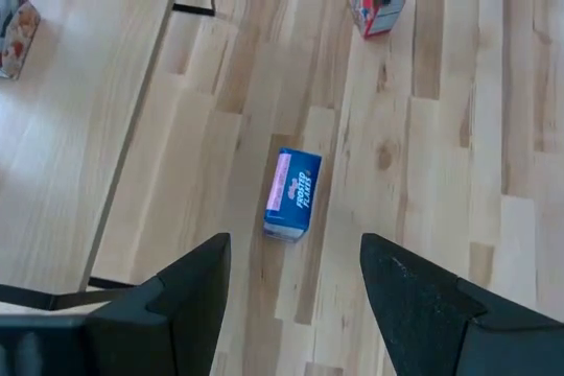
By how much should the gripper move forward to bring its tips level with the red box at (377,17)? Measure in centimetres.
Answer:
41.1 centimetres from the fingertips.
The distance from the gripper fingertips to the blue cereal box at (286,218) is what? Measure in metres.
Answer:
0.192 metres in a straight line.
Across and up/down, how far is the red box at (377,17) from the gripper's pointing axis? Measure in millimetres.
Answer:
To center the red box at (377,17) on the tool axis, the gripper moves 134 millimetres right and 121 millimetres up.
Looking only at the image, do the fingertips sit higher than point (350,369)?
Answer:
Yes.
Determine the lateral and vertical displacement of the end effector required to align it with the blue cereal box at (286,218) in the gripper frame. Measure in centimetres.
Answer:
Move the gripper 0.4 centimetres right and 7.1 centimetres down.
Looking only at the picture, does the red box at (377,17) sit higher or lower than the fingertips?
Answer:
The red box at (377,17) is higher in the picture.
